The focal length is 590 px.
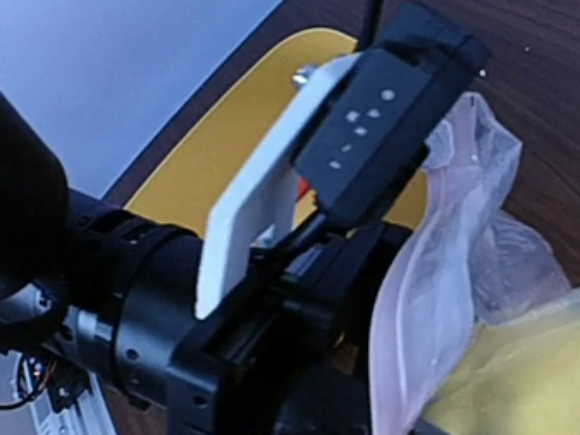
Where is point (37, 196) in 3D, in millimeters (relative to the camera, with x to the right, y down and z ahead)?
(-67, -4, 145)

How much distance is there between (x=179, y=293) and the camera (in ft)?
0.535

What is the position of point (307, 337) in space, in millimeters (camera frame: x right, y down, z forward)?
(4, 31, 151)

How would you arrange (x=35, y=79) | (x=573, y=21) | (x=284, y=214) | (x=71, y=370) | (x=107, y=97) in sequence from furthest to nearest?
(x=107, y=97) → (x=35, y=79) → (x=71, y=370) → (x=573, y=21) → (x=284, y=214)

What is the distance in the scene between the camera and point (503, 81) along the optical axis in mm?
491

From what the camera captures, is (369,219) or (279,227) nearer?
(369,219)

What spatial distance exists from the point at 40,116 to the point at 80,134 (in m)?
0.068

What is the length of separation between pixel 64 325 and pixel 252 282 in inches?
2.61

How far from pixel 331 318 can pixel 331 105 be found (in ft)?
0.178

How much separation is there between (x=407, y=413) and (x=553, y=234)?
363 millimetres

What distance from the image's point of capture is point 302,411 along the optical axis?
12.2 cm

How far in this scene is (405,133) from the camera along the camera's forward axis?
0.401 feet

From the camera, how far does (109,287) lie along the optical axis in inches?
6.59

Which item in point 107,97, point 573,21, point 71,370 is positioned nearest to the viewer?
point 573,21

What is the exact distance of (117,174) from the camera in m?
0.865

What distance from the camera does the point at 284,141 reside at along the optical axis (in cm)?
13.4

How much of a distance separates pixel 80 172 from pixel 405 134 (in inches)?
31.08

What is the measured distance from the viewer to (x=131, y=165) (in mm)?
821

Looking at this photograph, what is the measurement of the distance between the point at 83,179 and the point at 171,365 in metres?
0.773

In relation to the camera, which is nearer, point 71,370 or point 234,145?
point 234,145

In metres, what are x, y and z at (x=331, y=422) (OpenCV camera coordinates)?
(0.008, 0.044, 0.119)

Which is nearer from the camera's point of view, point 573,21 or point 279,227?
point 279,227

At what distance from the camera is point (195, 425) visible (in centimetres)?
13.0
